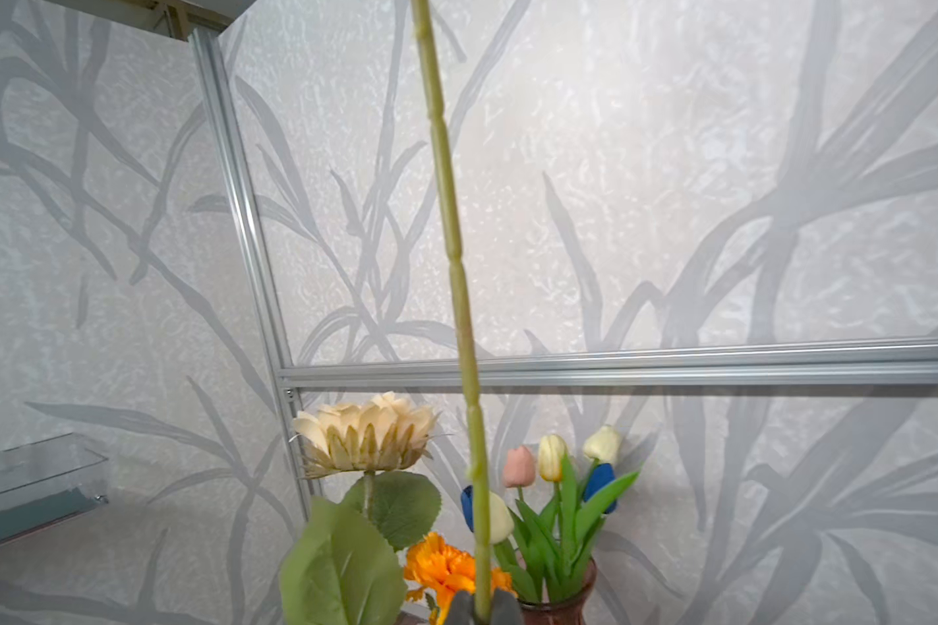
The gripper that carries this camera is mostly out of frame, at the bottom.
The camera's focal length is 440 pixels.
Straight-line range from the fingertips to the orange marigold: 18.6 centimeters.
